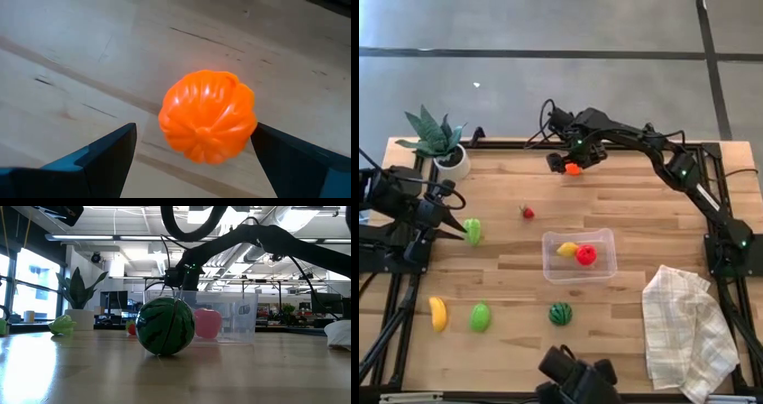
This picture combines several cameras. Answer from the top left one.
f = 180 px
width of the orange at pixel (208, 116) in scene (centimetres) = 4.9
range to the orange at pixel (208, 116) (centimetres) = 8.7
